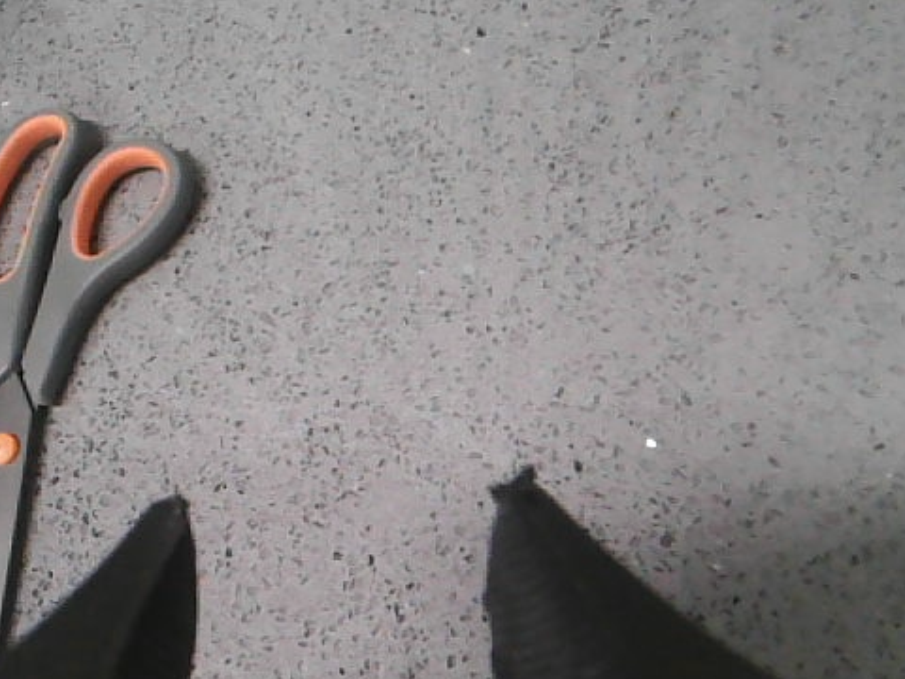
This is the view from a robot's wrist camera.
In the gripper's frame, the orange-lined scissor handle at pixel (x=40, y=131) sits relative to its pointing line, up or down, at 0.015 meters up.
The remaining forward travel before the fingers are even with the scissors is 0.175 meters.
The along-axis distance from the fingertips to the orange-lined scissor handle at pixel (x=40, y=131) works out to 0.228 meters.
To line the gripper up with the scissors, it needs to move 0.094 meters to the left.
